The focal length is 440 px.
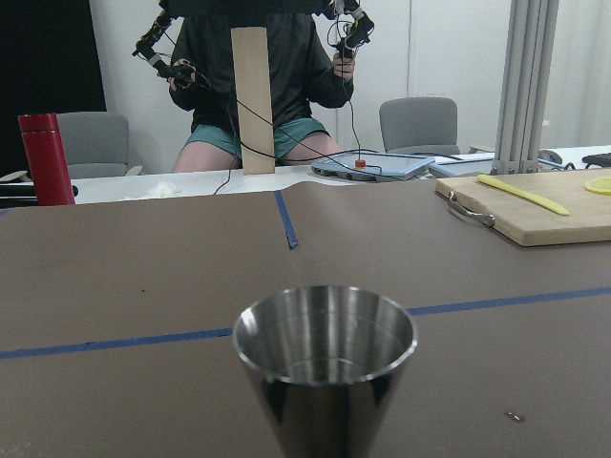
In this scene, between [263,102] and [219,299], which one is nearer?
[219,299]

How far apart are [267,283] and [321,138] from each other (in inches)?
47.38

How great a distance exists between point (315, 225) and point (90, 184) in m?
0.95

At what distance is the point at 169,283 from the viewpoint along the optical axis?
41.3 cm

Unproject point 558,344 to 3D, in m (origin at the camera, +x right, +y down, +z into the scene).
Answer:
(0.170, 0.077, 0.299)

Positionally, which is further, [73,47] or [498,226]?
[73,47]

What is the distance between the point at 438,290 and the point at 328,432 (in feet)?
0.96

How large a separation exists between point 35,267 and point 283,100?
126.6 centimetres

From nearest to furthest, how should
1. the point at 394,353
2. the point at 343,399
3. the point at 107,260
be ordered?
the point at 343,399 → the point at 394,353 → the point at 107,260

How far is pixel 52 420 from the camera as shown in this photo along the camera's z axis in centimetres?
25.2

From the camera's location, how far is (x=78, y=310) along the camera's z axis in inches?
14.59

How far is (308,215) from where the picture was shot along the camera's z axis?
587 millimetres

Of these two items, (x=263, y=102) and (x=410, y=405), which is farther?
(x=263, y=102)

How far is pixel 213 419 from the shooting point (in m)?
0.25

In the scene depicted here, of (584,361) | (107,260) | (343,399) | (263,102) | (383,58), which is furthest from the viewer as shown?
(383,58)

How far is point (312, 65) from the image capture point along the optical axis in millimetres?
1645

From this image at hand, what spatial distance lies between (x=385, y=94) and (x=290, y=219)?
7.357ft

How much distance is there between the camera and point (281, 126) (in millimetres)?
1606

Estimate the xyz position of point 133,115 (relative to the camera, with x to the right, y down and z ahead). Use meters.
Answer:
(-0.932, -0.623, 2.394)

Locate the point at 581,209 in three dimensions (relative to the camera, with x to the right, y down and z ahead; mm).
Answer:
(319, -25, 513)

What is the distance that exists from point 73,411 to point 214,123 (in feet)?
4.84

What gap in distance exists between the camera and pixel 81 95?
2220 millimetres

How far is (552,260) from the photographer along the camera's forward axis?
1.400ft
